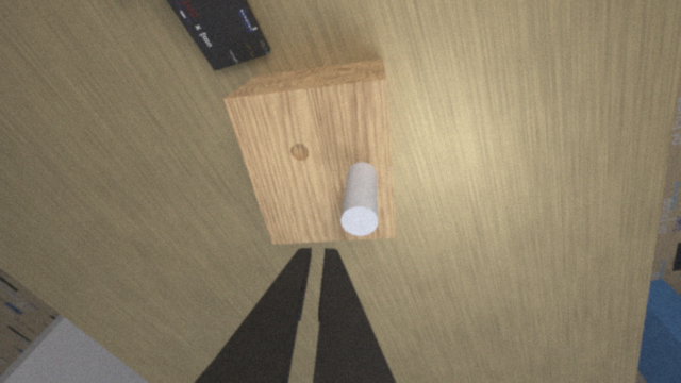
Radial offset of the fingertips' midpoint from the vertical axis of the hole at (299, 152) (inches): 1.0
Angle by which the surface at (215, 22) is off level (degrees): 21
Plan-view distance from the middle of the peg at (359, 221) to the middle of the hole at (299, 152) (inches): 1.6
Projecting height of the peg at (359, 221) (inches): 1.8
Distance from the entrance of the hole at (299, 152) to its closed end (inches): 0.2
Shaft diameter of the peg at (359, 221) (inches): 0.7
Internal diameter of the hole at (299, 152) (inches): 0.4
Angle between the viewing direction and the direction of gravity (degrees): 33
